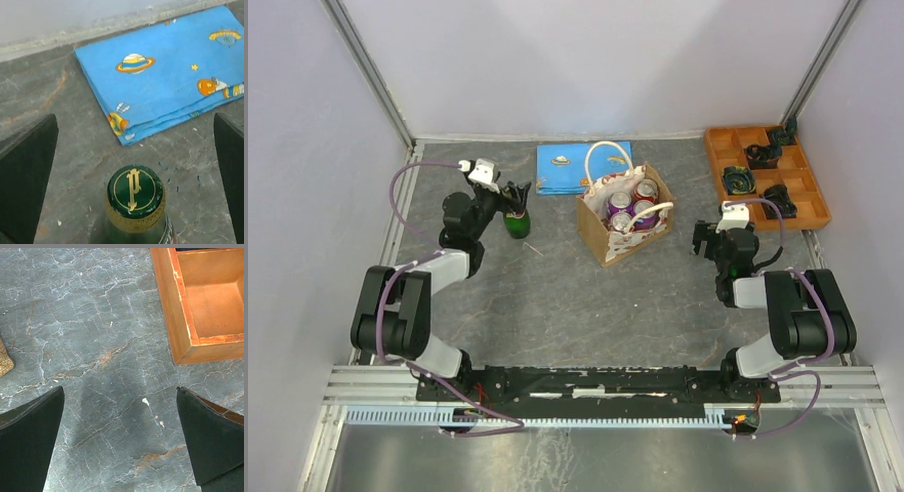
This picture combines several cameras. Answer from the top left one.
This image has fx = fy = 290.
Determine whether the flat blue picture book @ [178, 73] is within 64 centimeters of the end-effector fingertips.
yes

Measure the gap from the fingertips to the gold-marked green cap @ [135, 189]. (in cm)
3.6 centimeters

